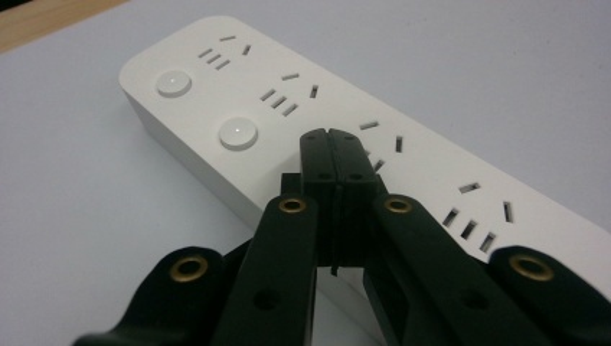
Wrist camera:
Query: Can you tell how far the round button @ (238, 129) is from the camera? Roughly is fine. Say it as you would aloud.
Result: Five inches
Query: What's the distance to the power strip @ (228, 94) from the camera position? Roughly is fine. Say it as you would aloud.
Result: Five inches
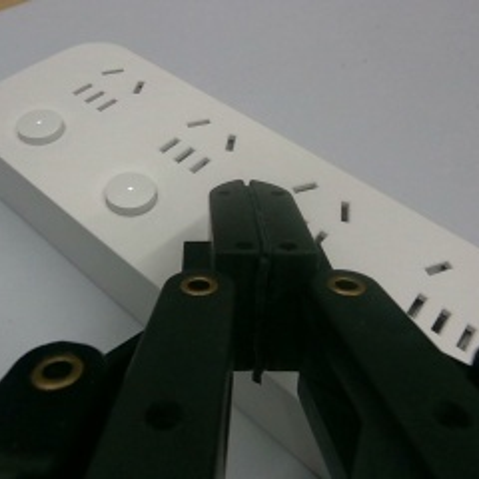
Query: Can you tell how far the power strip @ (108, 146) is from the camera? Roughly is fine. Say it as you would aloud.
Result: Five inches
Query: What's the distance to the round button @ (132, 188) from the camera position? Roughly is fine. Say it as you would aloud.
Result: Five inches
